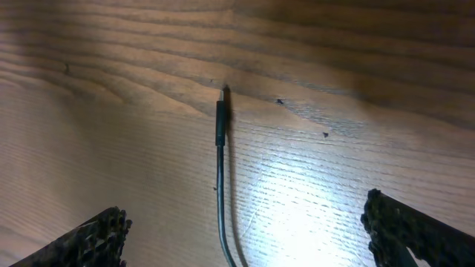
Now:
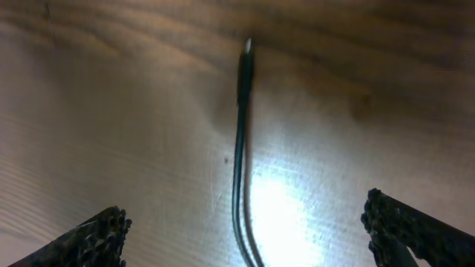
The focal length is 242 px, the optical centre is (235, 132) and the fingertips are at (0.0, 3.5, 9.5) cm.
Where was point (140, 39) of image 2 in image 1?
[138, 89]
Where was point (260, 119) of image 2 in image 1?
[240, 153]
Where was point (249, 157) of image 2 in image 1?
[233, 186]
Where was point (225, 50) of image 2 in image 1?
[205, 96]
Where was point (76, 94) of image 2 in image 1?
[92, 133]
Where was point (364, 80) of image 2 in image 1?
[323, 118]
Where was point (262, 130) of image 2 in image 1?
[242, 162]
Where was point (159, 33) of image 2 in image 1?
[153, 84]
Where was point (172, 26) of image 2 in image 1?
[162, 78]
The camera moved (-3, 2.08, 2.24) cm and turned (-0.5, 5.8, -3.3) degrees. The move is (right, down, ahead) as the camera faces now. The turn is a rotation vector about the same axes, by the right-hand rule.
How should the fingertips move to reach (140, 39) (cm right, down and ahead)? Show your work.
In image 1: (138, 89)
Lens distortion: small
Corrected for the turn = (138, 89) rotated by (0.5, -5.8, 3.3) degrees = (111, 78)
Parallax in y = 78 - 39 = 39 px
Pixels from centre = 78 - 132 = -54 px
Depth = (focal length * move down - pixels from centre * move ahead) / parallax = (242 * 2.08 - (-54) * 2.24) / 39 = (503.36 - (-120.96)) / 39 = 624.32 / 39 = 16.0 cm
Right of the camera = (x - centre x) * depth / focal length = (140 - 235) * 16.0 / 242 = -6.3 cm
Down from the camera = (y - centre y) * depth / focal length = (39 - 132) * 16.0 / 242 = -6.1 cm
From the fingertips = (right, down, depth) - fingertips = (-6.3, -6.1, 16.0) - (0.0, 3.5, 9.5) = (-6.3, -9.6, 6.5) cm
Between the fingers? no
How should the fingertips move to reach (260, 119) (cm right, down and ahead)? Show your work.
In image 1: (240, 153)
Lens distortion: small
Corrected for the turn = (240, 153) rotated by (0.5, -5.8, 3.3) degrees = (214, 150)
Parallax in x = 214 - 260 = -46 px
Pixels from centre = 214 - 235 = -21 px
Depth = (focal length * move right - pixels from centre * move ahead) / parallax = (242 * (-3) - (-21) * 2.24) / (-46) = (-726 - (-47.04)) / (-46) = -678.96 / (-46) = 14.8 cm
Right of the camera = (x - centre x) * depth / focal length = (260 - 235) * 14.8 / 242 = 1.5 cm
Down from the camera = (y - centre y) * depth / focal length = (119 - 132) * 14.8 / 242 = -0.8 cm
From the fingertips = (right, down, depth) - fingertips = (1.5, -0.8, 14.8) - (0.0, 3.5, 9.5) = (1.5, -4.3, 5.3) cm
Between the fingers? no
